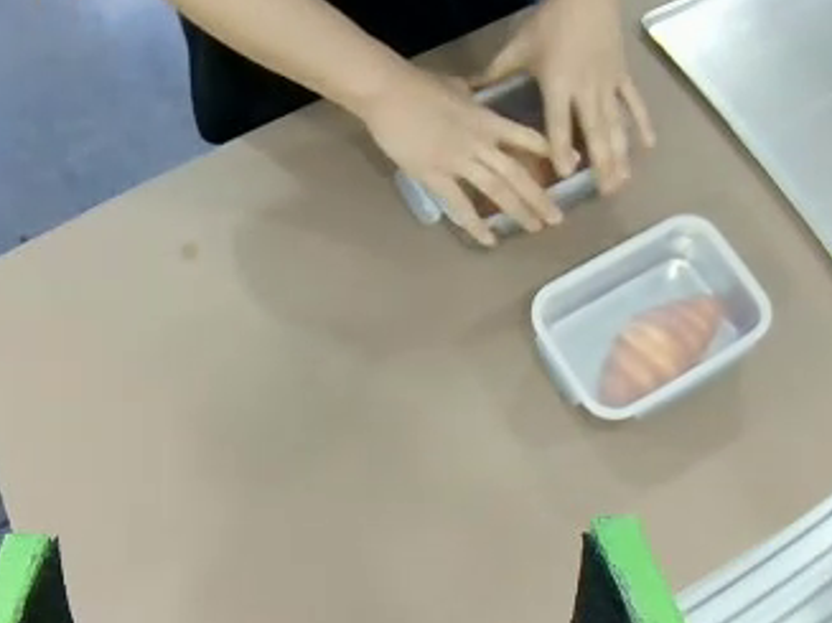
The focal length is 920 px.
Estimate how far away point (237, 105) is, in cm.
102.9
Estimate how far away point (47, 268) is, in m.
0.92
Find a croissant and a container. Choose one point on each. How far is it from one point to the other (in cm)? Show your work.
Croissant: pixel (662, 342), depth: about 74.2 cm
Container: pixel (678, 260), depth: about 80.9 cm
Difference across the image: about 8.2 cm
Depth difference = 80.9 - 74.2 = 6.7 cm
Total distance = sqrt(difference across the image^2 + depth difference^2) = sqrt(8.2^2 + 6.7^2) = 10.6 cm
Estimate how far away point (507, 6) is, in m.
1.02
